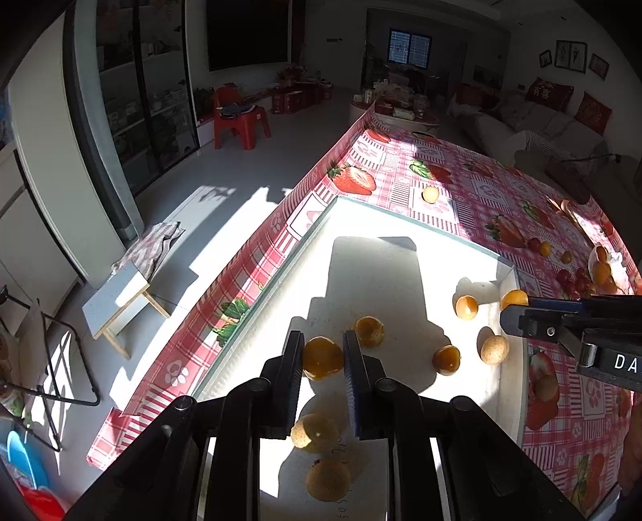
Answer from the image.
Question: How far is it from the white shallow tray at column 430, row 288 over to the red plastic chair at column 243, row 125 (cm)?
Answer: 193.0

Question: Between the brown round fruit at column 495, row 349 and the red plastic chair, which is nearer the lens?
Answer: brown round fruit

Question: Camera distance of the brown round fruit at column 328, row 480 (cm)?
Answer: 9.7

